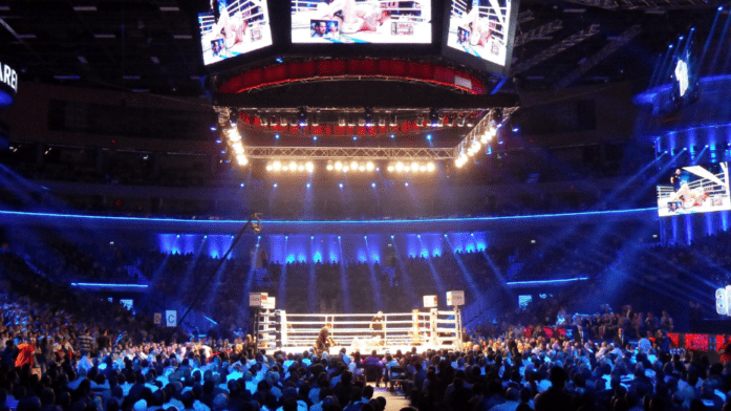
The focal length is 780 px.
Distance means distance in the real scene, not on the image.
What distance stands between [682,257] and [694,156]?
5425 mm

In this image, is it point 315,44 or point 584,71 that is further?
point 584,71

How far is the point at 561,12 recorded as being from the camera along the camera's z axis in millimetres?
27810

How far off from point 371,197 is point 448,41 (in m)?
28.7

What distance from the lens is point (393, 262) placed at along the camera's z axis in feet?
146

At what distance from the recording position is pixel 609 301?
113 ft

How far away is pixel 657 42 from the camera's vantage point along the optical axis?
33515 millimetres

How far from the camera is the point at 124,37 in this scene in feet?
98.6

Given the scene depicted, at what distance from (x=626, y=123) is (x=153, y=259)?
25608mm

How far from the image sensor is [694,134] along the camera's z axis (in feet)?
114

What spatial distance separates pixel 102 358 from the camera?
22009 mm

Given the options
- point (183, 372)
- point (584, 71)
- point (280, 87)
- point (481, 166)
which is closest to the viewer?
point (183, 372)

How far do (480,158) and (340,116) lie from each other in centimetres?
2393

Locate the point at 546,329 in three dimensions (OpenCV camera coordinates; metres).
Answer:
(7.00, 4.80, 30.11)

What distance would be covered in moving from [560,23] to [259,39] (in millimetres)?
15161

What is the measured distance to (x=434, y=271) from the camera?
43.6m

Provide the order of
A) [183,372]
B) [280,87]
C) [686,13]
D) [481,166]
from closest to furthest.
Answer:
[183,372] < [280,87] < [686,13] < [481,166]

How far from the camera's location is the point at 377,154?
82.6 ft

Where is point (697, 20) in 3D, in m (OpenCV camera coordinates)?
(12.20, -6.79, 29.02)

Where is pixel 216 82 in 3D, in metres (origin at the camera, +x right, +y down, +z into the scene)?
(-3.74, -3.09, 19.53)

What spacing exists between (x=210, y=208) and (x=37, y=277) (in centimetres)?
1014

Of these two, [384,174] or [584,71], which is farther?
[384,174]
